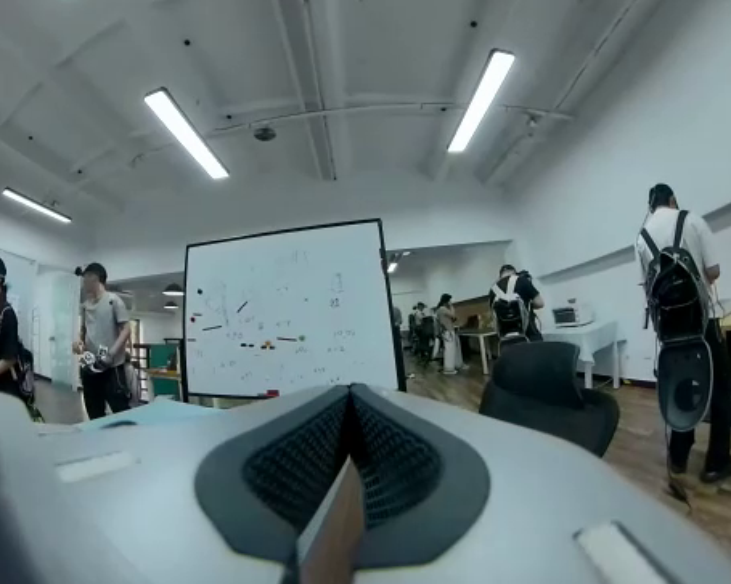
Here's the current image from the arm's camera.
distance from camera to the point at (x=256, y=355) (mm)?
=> 1202 mm
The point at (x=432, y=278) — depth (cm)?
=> 550.9 cm
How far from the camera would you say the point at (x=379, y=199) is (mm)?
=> 3428 mm
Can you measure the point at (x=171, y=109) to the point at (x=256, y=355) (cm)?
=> 193.3 cm
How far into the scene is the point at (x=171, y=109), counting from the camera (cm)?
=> 121.8 cm
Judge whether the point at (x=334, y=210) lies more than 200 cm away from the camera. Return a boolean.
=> True
